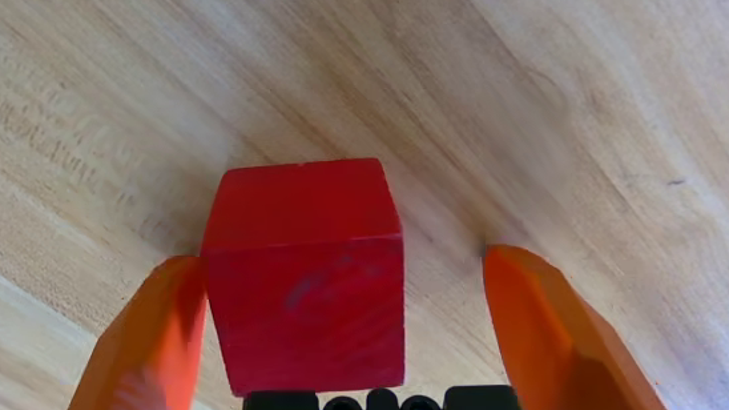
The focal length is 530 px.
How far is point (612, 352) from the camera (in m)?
0.097
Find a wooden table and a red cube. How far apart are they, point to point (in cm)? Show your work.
Wooden table: pixel (555, 36), depth ≈ 12.0 cm
Red cube: pixel (305, 277), depth ≈ 10.4 cm
Offset across the image ≈ 7.9 cm
Depth offset = 12.0 − 10.4 = 1.6 cm
Total distance = √(offset across the image² + depth offset²) = √(7.9² + 1.6²) = 8.1 cm
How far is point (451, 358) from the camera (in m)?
0.168
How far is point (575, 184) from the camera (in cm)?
13.8
